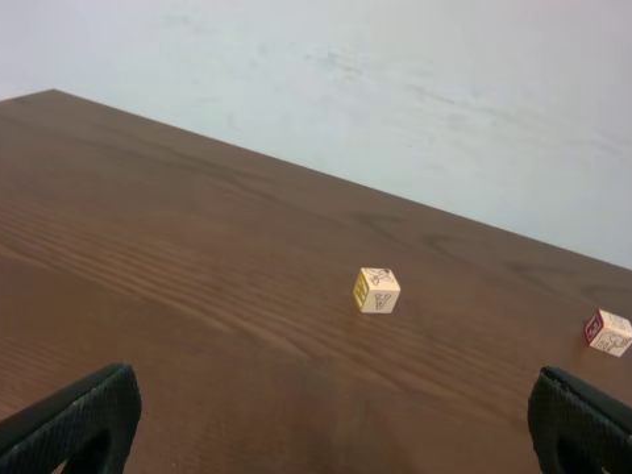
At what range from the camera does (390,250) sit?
0.489 metres

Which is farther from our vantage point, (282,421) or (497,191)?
(497,191)

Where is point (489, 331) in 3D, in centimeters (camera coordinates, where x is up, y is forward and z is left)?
(-9.0, 40.4, -16.6)

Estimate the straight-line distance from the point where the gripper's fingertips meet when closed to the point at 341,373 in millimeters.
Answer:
238

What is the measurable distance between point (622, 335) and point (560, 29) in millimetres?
371

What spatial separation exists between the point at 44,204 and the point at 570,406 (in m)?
0.463

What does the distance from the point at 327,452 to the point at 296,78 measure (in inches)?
19.94

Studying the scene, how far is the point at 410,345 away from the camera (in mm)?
364

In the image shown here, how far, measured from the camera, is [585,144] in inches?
22.16

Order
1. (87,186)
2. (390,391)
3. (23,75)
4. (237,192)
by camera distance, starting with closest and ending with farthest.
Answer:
(390,391), (87,186), (237,192), (23,75)

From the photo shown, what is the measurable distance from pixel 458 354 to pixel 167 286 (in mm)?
254

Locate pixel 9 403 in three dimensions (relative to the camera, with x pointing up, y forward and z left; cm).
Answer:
(-9.6, 25.1, 17.6)

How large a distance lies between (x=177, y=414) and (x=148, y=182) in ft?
1.007

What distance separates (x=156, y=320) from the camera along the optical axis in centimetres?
32.7

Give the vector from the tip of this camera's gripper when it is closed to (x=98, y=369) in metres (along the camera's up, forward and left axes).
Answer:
(-0.052, 0.186, 0.144)

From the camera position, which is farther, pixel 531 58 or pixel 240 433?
pixel 531 58

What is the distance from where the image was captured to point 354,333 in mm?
361

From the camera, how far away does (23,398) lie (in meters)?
0.255

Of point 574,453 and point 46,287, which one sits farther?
point 46,287

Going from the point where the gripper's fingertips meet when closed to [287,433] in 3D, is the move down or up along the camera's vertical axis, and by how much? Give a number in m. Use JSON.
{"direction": "down", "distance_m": 0.091}

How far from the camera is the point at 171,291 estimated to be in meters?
0.357

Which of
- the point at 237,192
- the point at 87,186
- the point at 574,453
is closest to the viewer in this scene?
the point at 574,453

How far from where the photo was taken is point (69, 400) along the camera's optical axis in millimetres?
75

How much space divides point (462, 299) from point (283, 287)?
18.8cm

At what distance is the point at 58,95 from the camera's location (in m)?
0.654

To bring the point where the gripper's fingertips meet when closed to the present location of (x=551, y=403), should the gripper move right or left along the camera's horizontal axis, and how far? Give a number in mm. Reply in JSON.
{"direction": "right", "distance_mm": 46}

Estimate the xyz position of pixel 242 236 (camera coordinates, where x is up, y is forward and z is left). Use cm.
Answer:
(0.1, 44.7, 7.5)
